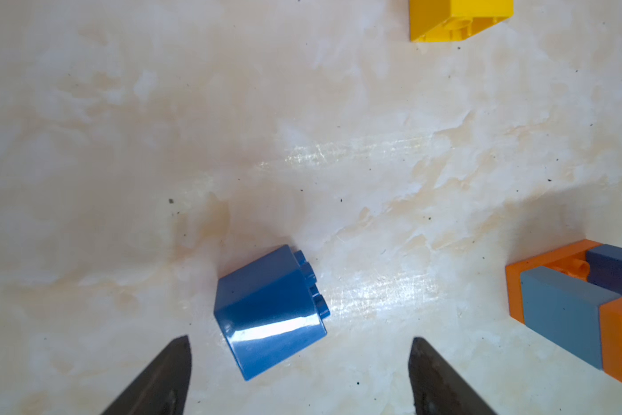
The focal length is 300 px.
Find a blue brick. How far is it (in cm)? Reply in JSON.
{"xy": [269, 313], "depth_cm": 12.1}
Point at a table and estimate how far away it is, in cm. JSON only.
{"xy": [64, 105], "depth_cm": 12.9}
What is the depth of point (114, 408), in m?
0.066
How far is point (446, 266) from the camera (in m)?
0.174
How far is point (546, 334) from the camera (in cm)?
16.5
